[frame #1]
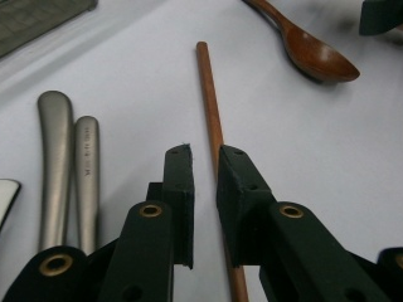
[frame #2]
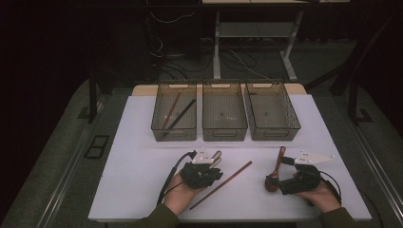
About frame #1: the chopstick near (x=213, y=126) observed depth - 6 inches
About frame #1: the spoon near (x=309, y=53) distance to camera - 9 inches
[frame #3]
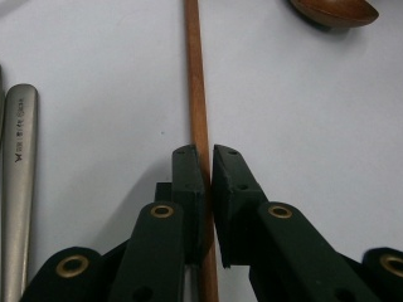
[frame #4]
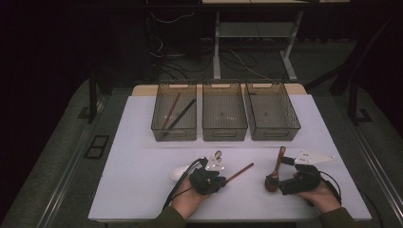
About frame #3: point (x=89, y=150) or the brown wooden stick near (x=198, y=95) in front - point (x=89, y=150)
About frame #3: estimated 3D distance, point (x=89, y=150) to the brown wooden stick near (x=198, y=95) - 2 inches
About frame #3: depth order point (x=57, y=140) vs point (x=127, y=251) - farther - point (x=57, y=140)
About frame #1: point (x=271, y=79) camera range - 8 inches
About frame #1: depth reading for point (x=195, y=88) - 7 inches
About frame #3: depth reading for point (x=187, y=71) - 5 inches
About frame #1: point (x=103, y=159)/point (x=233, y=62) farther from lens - point (x=233, y=62)
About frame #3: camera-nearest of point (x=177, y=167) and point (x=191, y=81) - point (x=177, y=167)
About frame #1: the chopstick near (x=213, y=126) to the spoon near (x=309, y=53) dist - 4 inches
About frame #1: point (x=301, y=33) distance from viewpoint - 9 inches
